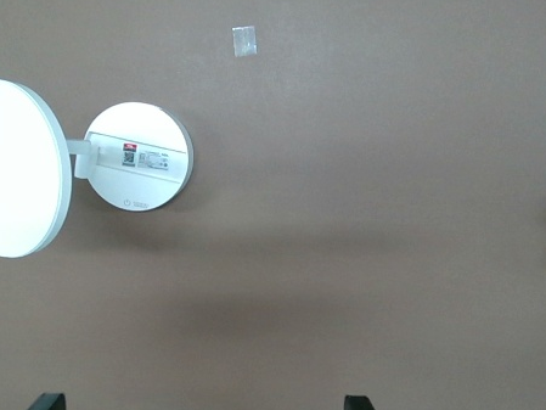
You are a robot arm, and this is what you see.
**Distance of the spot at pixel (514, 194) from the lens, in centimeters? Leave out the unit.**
55.2

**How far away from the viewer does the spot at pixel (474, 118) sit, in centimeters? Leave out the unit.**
53.9

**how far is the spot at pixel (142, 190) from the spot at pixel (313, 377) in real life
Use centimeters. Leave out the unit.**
31.0

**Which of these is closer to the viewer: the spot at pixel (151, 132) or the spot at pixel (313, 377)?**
spot at pixel (151, 132)

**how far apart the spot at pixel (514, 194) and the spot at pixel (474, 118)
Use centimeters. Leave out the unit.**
9.8

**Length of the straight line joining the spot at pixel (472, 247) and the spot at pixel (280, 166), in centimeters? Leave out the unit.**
24.2

